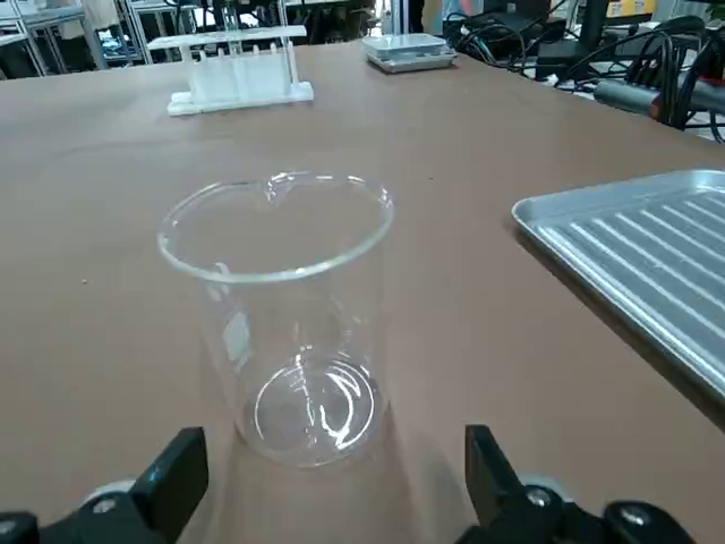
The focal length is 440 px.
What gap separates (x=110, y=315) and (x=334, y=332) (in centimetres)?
14.7

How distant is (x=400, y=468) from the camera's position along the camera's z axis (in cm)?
17.6

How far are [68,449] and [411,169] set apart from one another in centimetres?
34.8

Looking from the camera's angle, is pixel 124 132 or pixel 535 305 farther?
pixel 124 132

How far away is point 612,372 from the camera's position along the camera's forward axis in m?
0.209

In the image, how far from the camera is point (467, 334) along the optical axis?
23.6cm

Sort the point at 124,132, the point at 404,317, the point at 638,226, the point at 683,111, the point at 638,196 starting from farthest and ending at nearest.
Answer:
the point at 124,132, the point at 683,111, the point at 638,196, the point at 638,226, the point at 404,317

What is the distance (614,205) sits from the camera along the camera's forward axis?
0.338m

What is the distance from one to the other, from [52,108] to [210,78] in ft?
1.092

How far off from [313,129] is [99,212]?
273 mm

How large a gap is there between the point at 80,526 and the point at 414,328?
177 mm

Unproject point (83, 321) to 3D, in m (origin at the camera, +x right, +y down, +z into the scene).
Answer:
(-0.171, 0.029, 0.266)

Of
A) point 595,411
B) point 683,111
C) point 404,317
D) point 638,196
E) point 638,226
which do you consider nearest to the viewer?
point 595,411

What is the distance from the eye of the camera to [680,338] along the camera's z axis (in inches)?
8.78

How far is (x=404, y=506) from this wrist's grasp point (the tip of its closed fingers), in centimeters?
4.1

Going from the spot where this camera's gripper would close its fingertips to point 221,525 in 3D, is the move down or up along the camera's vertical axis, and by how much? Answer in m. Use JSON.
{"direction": "down", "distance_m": 0.039}

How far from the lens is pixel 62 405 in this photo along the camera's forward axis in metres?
0.212

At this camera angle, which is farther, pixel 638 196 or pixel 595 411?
pixel 638 196

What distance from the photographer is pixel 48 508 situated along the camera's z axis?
170mm

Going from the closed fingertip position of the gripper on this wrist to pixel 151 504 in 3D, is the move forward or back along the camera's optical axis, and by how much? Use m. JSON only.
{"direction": "back", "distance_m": 0.050}

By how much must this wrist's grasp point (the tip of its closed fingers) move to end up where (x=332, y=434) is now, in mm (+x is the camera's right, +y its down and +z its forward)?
(-5, 15, 34)

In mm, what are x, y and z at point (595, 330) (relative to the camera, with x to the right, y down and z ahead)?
(123, 30, 233)

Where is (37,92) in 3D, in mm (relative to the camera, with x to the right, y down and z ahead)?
(-675, -376, 901)

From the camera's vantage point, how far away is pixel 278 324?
0.711 ft

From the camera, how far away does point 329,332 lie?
0.227 metres

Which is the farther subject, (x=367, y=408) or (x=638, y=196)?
(x=638, y=196)

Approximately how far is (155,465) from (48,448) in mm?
119
